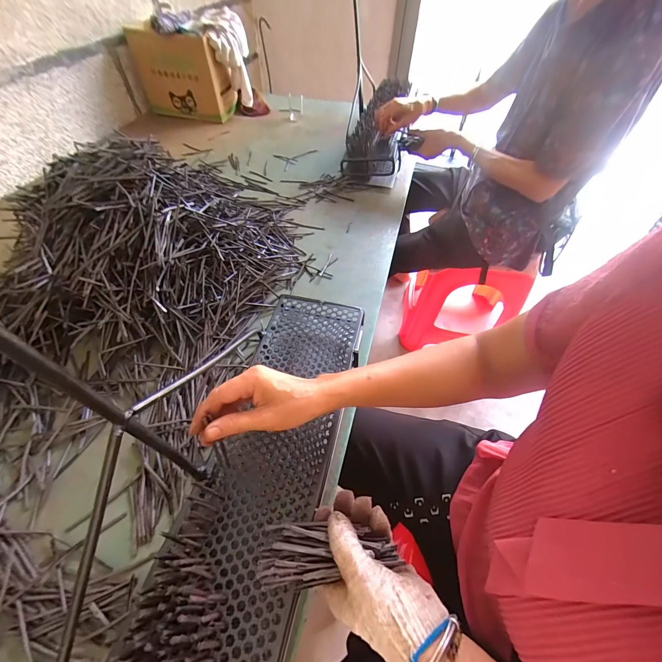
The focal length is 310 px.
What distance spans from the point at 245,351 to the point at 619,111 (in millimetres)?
807

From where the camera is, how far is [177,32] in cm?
101.0

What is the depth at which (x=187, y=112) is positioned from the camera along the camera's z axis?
1.197 meters

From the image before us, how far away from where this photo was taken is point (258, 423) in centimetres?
30.2

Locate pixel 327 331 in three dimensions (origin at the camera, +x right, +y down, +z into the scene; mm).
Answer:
(-5, 1, 488)

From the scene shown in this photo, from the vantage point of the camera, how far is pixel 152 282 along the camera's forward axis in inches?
20.33

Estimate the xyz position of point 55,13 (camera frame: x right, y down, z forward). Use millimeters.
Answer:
(-800, -920, 899)

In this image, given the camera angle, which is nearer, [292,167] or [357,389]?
[357,389]

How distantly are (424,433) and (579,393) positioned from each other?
0.288 m

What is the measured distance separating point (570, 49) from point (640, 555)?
2.980 ft

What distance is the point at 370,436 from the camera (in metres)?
0.508

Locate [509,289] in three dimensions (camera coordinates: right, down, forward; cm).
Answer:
(57.8, -13.5, 100.2)

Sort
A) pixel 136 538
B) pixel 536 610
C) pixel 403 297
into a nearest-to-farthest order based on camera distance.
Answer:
pixel 536 610 → pixel 136 538 → pixel 403 297

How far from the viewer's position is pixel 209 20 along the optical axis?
3.314ft

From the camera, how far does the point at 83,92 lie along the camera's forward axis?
1.023 m

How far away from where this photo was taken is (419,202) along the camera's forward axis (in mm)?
1180

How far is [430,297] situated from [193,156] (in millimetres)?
914

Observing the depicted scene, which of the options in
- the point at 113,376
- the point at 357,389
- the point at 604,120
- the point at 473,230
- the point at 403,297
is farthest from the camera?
the point at 403,297

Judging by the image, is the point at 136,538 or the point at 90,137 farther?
the point at 90,137

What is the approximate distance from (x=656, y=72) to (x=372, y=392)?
0.756m

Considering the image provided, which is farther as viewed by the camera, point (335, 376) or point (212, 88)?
point (212, 88)

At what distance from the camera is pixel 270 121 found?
1.250 m

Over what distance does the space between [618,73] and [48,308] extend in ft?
3.503
